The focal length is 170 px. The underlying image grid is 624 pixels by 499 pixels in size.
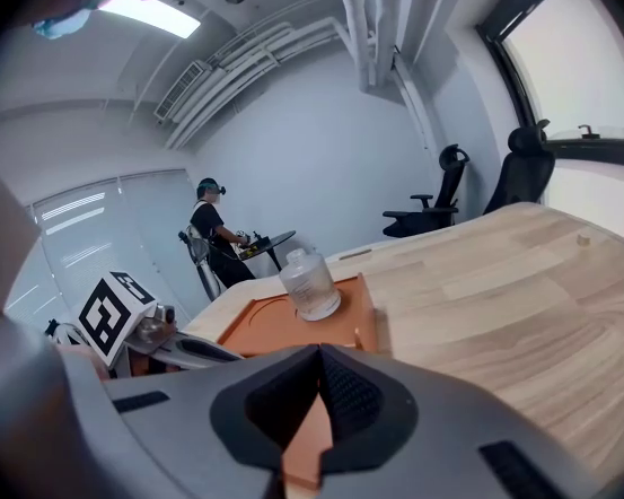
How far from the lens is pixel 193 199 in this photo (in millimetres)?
2257

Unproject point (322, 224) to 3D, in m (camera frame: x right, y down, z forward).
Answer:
(0.127, -0.321, 2.138)

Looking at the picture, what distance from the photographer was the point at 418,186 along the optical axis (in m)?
1.64

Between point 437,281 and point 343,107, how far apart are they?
2.13m

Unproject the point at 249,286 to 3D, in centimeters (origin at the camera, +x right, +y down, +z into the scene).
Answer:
(-28.5, 16.6, 74.7)

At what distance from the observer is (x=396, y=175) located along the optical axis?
5.518 feet

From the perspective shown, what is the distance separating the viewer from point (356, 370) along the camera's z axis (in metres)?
0.08

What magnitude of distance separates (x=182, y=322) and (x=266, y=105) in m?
2.90

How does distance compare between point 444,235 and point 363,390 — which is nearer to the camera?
point 363,390

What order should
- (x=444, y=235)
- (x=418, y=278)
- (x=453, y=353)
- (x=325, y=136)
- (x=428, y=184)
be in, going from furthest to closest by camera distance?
(x=325, y=136), (x=428, y=184), (x=444, y=235), (x=418, y=278), (x=453, y=353)

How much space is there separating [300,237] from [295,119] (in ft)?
4.90

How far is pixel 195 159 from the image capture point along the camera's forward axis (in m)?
2.31

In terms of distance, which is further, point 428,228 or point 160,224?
point 160,224

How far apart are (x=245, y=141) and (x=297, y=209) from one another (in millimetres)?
1186

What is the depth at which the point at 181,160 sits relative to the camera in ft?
6.94

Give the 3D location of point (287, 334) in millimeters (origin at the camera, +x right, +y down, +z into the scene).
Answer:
(-35, 118, 220)

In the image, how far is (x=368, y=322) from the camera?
20.5 cm

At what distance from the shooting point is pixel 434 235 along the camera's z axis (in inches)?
17.69

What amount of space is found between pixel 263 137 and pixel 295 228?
4.159 feet

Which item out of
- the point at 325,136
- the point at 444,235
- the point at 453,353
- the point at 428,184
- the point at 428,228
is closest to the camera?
the point at 453,353

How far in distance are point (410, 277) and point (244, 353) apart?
0.34 metres

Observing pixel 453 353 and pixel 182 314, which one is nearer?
pixel 453 353

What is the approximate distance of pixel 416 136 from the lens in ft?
4.84
